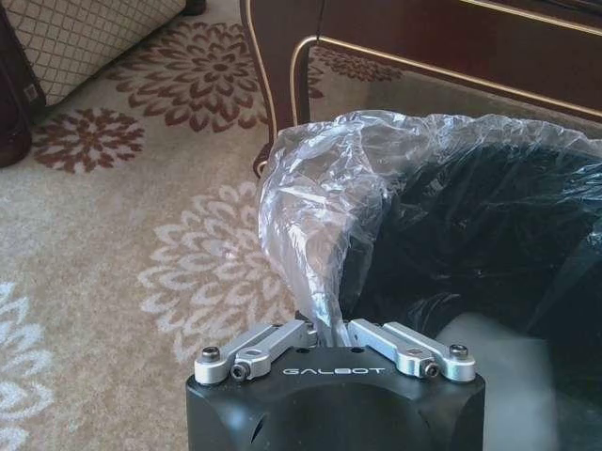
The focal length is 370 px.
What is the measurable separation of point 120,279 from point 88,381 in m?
0.161

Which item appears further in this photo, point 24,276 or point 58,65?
point 58,65

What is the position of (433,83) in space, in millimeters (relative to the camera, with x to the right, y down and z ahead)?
(413, -470, 1169)

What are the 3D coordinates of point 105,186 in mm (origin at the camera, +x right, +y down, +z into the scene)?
(-382, -87, 715)

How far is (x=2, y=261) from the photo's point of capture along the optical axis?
23.01 inches

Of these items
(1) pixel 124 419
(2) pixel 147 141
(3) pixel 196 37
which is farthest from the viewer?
(3) pixel 196 37

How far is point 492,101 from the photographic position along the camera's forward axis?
3.783ft

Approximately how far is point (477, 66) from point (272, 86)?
31.4 centimetres

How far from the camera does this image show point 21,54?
66.2 centimetres

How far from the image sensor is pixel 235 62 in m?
1.077

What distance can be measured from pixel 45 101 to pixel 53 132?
6.6cm

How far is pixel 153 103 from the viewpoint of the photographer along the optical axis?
2.948 feet

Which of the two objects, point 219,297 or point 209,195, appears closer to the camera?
point 219,297

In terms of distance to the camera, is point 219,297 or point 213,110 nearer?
point 219,297

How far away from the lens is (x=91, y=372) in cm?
50.3

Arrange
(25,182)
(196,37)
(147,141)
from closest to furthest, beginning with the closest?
1. (25,182)
2. (147,141)
3. (196,37)

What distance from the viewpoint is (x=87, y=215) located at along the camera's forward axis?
2.184 ft

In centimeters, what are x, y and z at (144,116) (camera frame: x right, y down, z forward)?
(-37.2, -27.1, 86.5)

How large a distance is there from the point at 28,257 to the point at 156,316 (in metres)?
0.239

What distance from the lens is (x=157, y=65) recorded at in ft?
3.298

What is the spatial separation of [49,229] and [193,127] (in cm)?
38.0

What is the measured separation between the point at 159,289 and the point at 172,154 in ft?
1.095

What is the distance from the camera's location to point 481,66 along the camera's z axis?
0.503m
